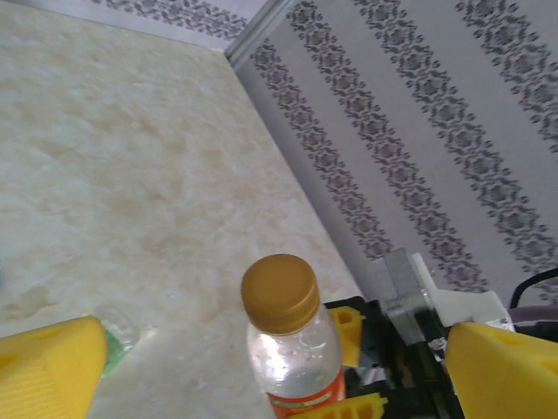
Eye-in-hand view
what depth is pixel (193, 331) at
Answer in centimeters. ~45.6 centimeters
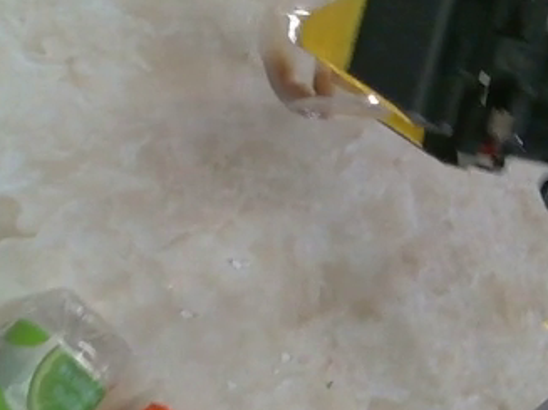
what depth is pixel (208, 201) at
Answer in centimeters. ~44.2 centimeters
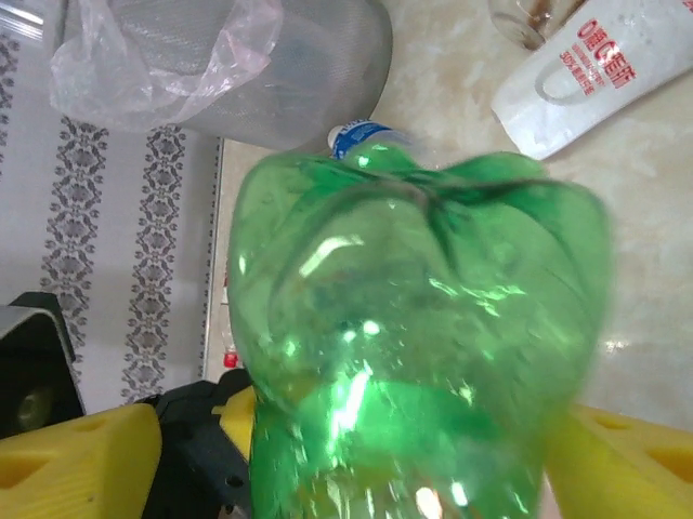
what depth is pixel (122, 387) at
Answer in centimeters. ~72.2 centimeters
